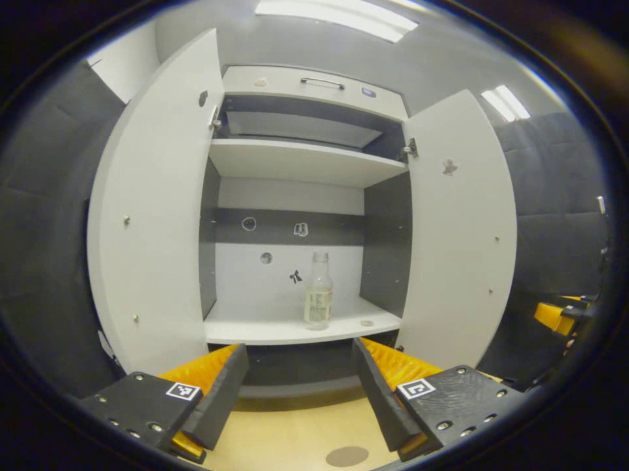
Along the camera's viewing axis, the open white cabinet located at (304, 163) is 0.534 m out.
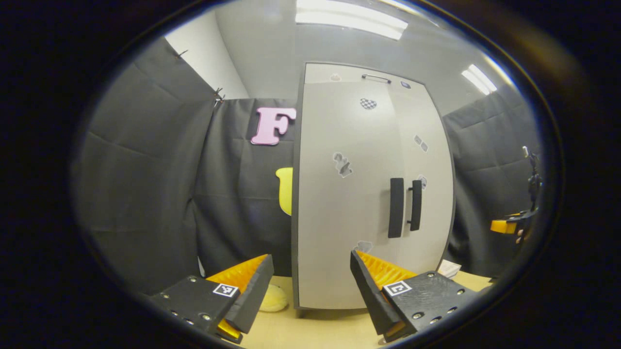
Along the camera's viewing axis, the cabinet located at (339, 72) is 0.284 m out.
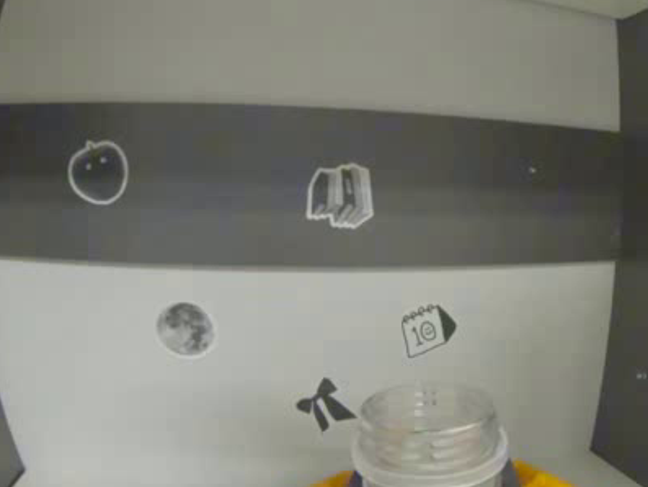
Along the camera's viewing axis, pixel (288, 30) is 0.341 m out.
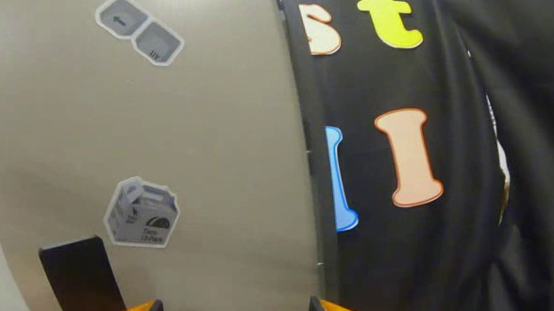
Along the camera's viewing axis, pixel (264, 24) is 0.262 m out.
